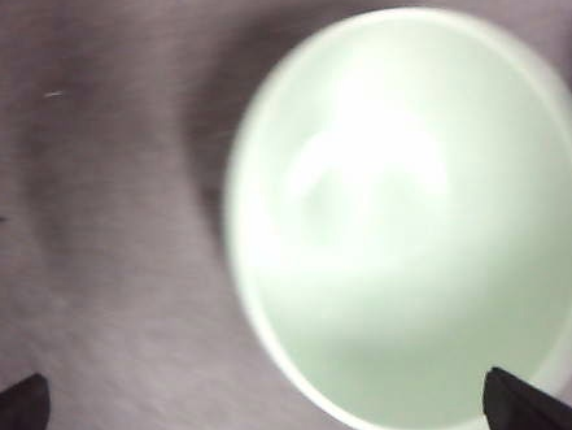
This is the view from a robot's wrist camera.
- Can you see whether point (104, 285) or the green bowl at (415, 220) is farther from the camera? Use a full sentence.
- Ranking point (104, 285) and the green bowl at (415, 220) by depth, the farther comes out as the green bowl at (415, 220).
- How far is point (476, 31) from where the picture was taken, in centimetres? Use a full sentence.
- The distance between the lens and point (476, 31) is 20.2 centimetres.
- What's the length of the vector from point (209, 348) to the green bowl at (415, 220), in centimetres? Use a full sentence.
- The estimated distance from the green bowl at (415, 220) to point (209, 348) is 9.7 centimetres.
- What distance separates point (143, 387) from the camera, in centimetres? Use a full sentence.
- In camera coordinates, point (143, 387) has a depth of 21.0 centimetres.
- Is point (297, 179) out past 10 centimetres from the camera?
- Yes.
